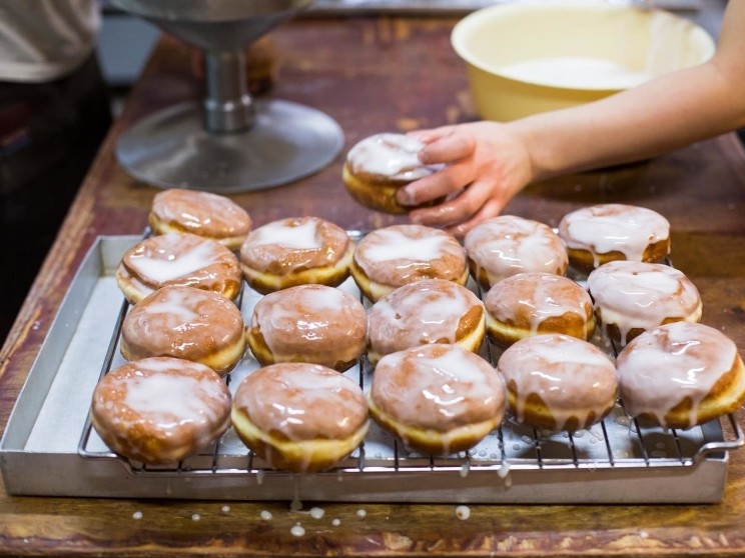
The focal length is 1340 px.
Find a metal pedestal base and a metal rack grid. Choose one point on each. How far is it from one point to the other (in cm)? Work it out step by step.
Metal pedestal base: pixel (232, 153), depth: about 128.0 cm
Metal rack grid: pixel (488, 455), depth: about 88.5 cm
Difference in the image plane: about 32.9 cm
Depth difference = 128.0 - 88.5 = 39.5 cm
Distance = sqrt(difference in the image plane^2 + depth difference^2) = sqrt(32.9^2 + 39.5^2) = 51.4 cm
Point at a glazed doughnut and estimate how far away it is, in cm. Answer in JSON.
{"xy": [160, 409], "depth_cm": 83.7}
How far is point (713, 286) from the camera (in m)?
1.082
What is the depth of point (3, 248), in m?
1.262
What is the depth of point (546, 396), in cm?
85.2
